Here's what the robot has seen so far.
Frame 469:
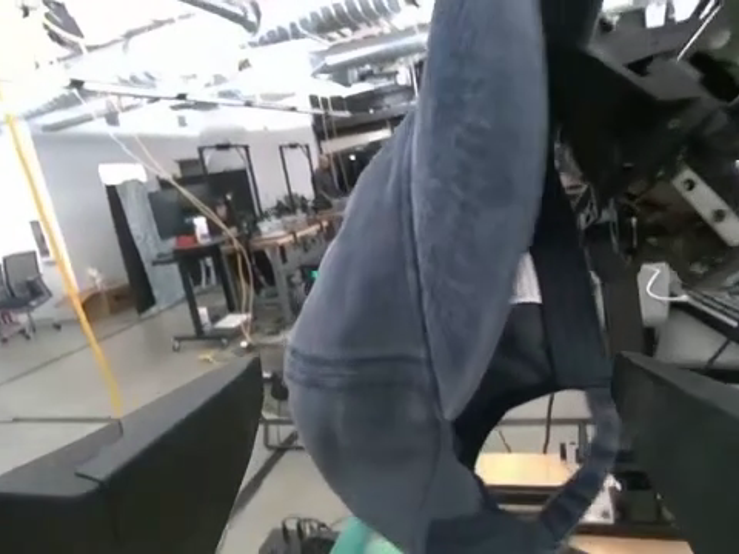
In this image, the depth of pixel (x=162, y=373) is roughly 4.17 m.
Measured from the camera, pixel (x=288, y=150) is 5.72 m away.
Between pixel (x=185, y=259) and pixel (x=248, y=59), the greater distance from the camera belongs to pixel (x=248, y=59).
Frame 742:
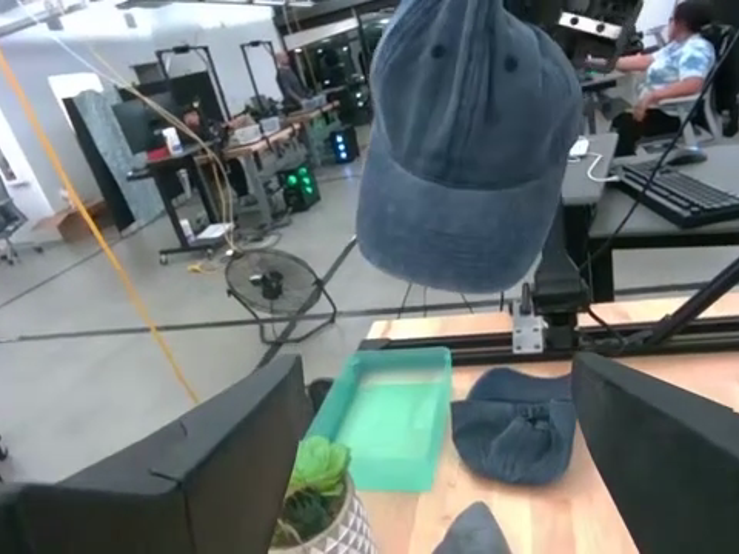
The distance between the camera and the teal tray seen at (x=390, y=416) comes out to 0.81 m.
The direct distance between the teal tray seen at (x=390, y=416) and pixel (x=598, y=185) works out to 0.79 m.
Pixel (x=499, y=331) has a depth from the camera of 0.95 m.
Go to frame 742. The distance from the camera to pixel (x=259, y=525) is 0.08 m.
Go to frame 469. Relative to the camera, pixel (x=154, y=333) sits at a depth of 5.37 m.
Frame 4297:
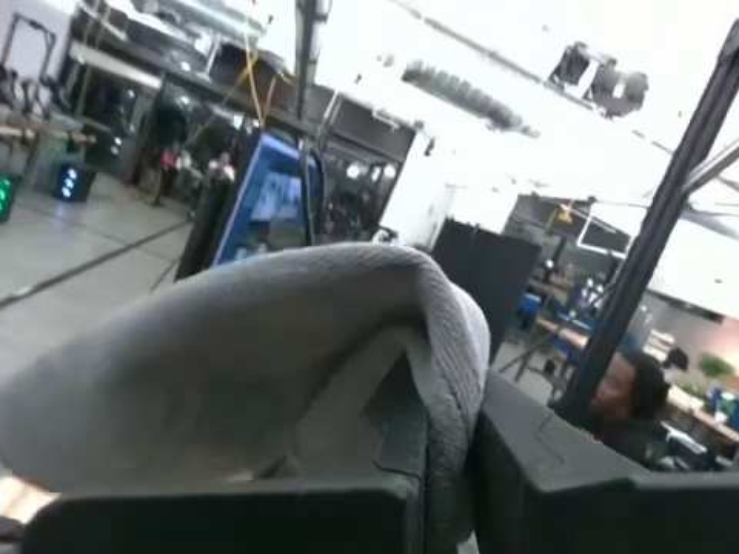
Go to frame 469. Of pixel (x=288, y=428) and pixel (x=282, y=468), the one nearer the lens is pixel (x=282, y=468).
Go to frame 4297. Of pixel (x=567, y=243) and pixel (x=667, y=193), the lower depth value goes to pixel (x=667, y=193).
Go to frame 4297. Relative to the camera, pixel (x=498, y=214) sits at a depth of 5.15 m.
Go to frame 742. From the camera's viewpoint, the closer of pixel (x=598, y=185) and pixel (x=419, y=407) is pixel (x=419, y=407).
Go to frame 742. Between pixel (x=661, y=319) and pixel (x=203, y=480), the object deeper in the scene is pixel (x=661, y=319).
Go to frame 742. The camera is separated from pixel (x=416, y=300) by 3.08 m.
